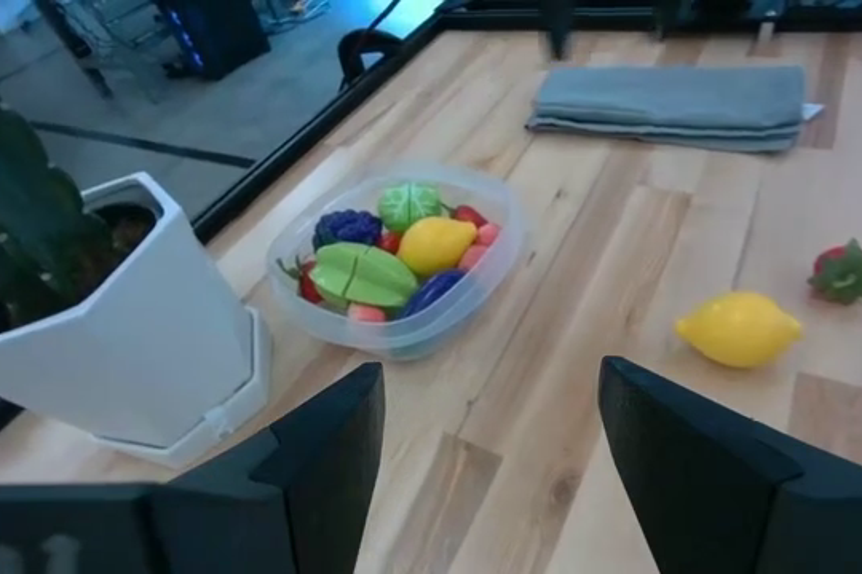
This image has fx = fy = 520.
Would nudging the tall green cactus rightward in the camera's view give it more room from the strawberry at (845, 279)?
no

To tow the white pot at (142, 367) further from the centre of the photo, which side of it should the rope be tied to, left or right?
left

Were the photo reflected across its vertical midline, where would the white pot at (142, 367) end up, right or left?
right

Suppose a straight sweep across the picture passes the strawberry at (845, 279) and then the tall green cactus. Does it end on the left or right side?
left

